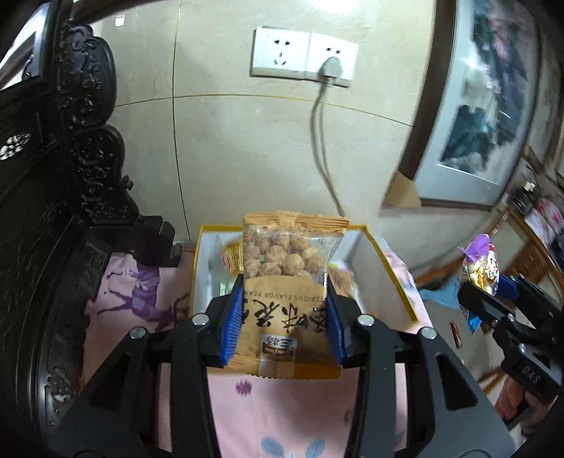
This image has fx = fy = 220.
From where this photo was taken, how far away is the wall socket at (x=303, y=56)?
10.7 inches
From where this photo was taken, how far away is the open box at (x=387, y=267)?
13.6 inches
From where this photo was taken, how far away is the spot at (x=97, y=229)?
12.6 inches
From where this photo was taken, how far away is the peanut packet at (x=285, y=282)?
4.2 inches
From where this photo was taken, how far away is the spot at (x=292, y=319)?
3.9 inches
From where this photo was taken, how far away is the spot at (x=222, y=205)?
17.6 inches
